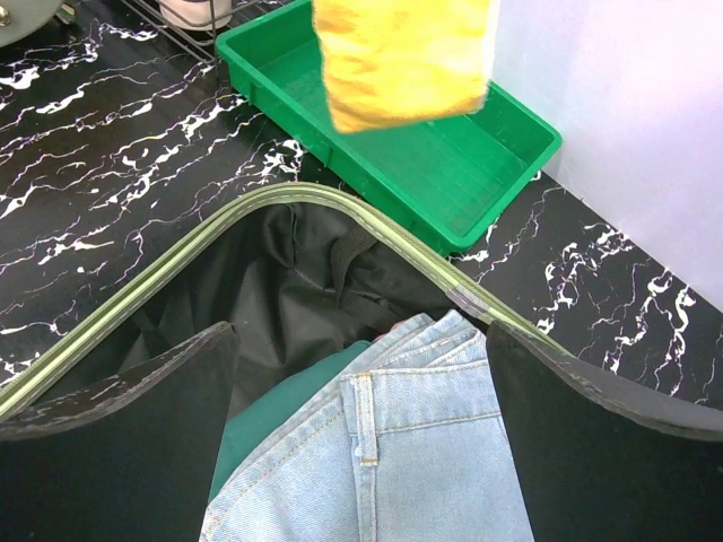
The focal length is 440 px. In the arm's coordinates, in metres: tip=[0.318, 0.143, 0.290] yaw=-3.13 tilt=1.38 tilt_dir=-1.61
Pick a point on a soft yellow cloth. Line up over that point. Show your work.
Soft yellow cloth: pixel (404, 61)
Going straight down, the gripper lands at: (307, 428)
Gap right in the picture ≈ 0.039 m
Gap up in the picture ≈ 0.213 m
Picture right, in the arm's axes = (cos(yaw), sin(yaw)) = (cos(-3.13), sin(-3.13)) = (-1.000, -0.012)
Picture up, in the arm's axes = (-sin(yaw), cos(yaw)) = (0.012, -1.000)
Move = gap right × picture right + gap up × picture up = 0.039 × (-1.000, -0.012) + 0.213 × (0.012, -1.000) = (-0.036, -0.213) m
New position = tip + move = (0.318, 0.143) + (-0.036, -0.213) = (0.282, -0.070) m
Distance to move = √((-0.036)² + (-0.213)²) = 0.216 m
Lined up to begin with (within 0.02 m)? 0.216 ≥ 0.02, so no
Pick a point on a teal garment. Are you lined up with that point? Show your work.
Teal garment: pixel (275, 407)
Going straight down, the gripper lands at: (307, 428)
Gap right in the picture ≈ -0.023 m
Gap up in the picture ≈ 0.017 m
Picture right, in the arm's axes = (cos(yaw), sin(yaw)) = (cos(-3.13), sin(-3.13)) = (-1.000, -0.012)
Picture up, in the arm's axes = (-sin(yaw), cos(yaw)) = (0.012, -1.000)
Move = gap right × picture right + gap up × picture up = -0.023 × (-1.000, -0.012) + 0.017 × (0.012, -1.000) = (0.023, -0.017) m
New position = tip + move = (0.318, 0.143) + (0.023, -0.017) = (0.341, 0.126) m
Distance to move = √(0.023² + (-0.017)²) = 0.029 m
Lined up (within 0.02 m)? 0.029 ≥ 0.02, so no
